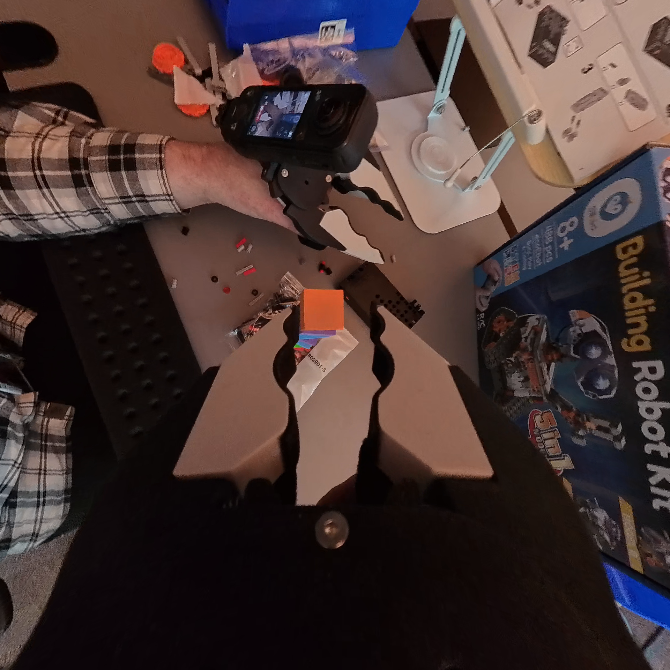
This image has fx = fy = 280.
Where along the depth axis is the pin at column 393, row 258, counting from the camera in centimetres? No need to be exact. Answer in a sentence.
I'd say 40 centimetres.

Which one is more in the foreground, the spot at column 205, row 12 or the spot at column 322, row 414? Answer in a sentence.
It's the spot at column 322, row 414.

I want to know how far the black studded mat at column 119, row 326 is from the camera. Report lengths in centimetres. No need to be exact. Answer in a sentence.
Its depth is about 30 centimetres.

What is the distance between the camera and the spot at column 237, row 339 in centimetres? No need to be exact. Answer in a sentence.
It's about 34 centimetres away.

